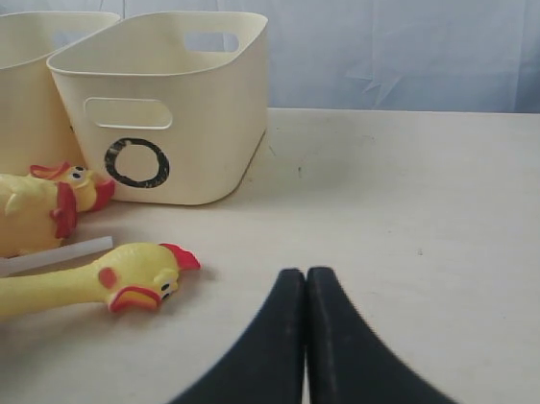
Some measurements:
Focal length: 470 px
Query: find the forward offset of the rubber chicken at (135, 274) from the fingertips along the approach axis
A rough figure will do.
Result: 20 centimeters forward.
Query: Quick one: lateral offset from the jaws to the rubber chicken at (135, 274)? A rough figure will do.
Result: Best guess: 12 centimeters to the left.
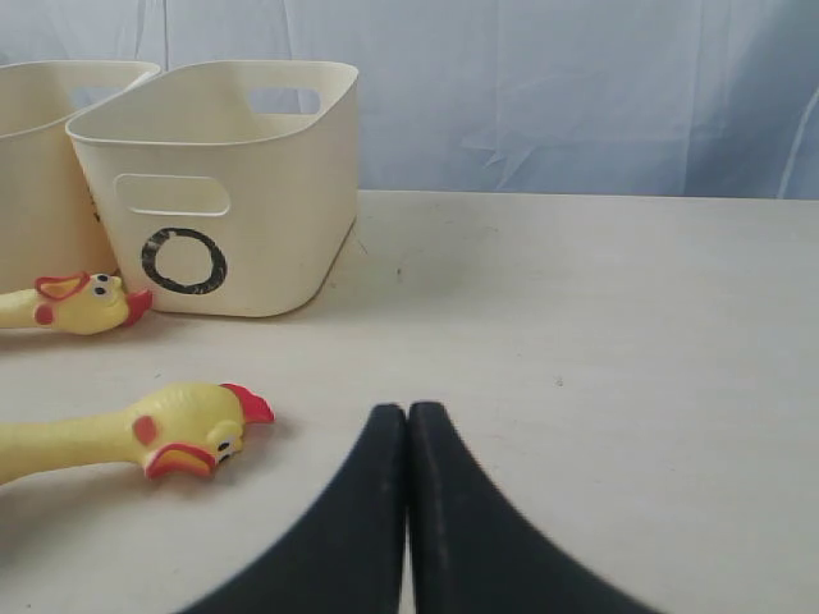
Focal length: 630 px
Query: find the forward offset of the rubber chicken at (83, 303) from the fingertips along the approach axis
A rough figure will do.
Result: 31 centimeters forward.
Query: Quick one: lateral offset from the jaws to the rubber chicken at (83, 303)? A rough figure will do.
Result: Best guess: 22 centimeters to the left.
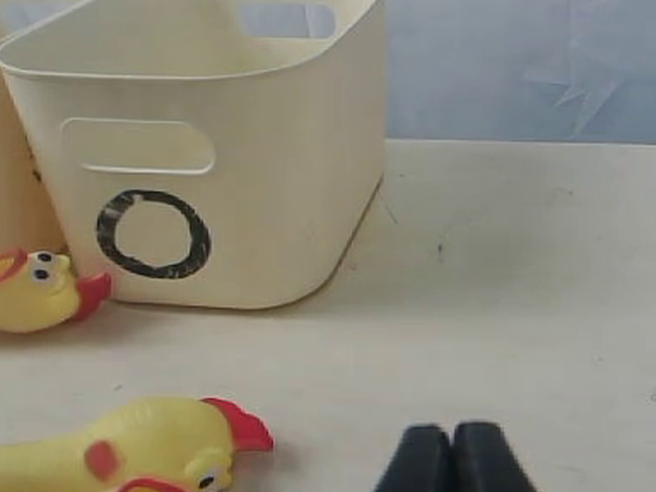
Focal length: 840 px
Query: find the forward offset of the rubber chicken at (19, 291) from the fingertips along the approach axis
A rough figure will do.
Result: 31 centimeters forward.
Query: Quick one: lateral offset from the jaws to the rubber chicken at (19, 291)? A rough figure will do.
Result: Best guess: 22 centimeters to the left.
